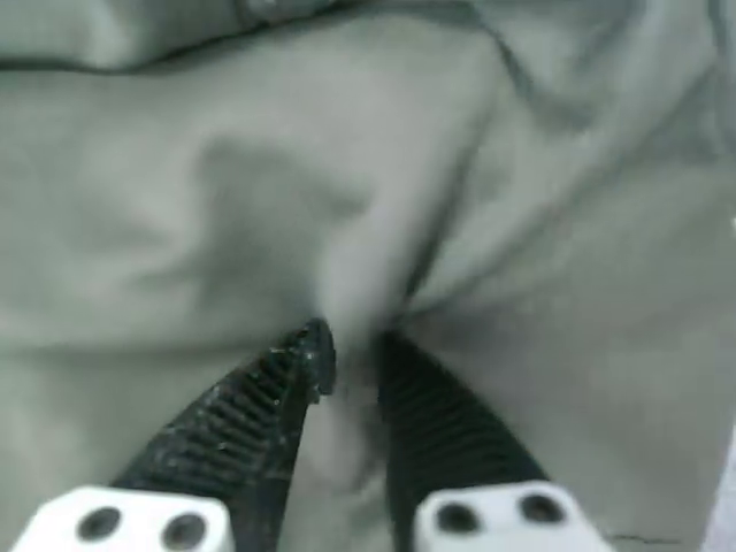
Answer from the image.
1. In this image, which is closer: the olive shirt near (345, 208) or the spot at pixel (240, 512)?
the spot at pixel (240, 512)
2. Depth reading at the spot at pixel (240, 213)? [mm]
roughly 113 millimeters
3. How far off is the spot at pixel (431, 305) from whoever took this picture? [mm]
roughly 122 millimeters
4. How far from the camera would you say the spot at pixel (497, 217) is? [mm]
roughly 112 millimeters
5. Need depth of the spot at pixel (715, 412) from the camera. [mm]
roughly 127 millimeters
